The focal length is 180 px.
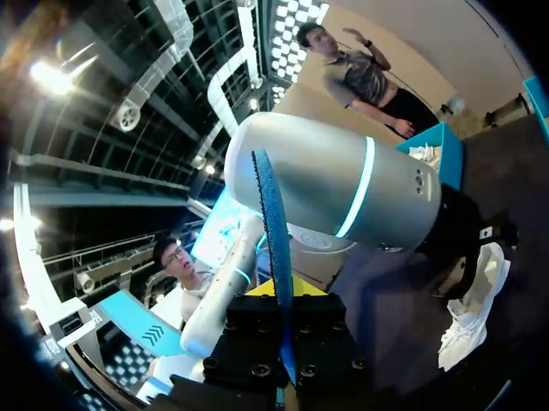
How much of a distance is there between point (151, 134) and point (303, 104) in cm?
438.1

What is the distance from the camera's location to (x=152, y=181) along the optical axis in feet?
15.117

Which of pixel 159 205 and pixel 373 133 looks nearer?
pixel 373 133

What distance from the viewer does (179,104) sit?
3.810 meters

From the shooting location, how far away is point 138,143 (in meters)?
3.389

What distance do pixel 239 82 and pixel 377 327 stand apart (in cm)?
681.8

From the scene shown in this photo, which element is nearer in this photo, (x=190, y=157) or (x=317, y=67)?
(x=317, y=67)

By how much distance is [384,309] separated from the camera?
1.627 feet

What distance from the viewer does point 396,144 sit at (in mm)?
2076

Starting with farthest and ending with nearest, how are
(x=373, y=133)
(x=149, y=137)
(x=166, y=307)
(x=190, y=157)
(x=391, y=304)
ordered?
1. (x=190, y=157)
2. (x=149, y=137)
3. (x=166, y=307)
4. (x=373, y=133)
5. (x=391, y=304)

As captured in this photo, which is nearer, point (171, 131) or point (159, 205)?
point (171, 131)

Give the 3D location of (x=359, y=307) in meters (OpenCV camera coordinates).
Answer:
(0.303, 0.406, 0.630)

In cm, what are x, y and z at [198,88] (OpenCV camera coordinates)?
(-249.4, -344.4, 379.3)

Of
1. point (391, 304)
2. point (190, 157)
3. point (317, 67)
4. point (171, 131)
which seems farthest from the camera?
point (190, 157)

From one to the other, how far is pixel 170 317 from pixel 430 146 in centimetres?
369.2

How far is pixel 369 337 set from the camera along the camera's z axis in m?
0.470

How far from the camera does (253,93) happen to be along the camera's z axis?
558.7 cm

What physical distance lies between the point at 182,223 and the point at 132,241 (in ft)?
7.693

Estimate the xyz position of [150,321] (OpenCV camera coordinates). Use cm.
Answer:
(-186.8, 152.4, 157.9)

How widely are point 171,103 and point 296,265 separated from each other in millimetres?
5003

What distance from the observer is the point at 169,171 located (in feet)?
17.519

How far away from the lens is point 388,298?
0.514 m

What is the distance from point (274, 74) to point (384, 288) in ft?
22.047
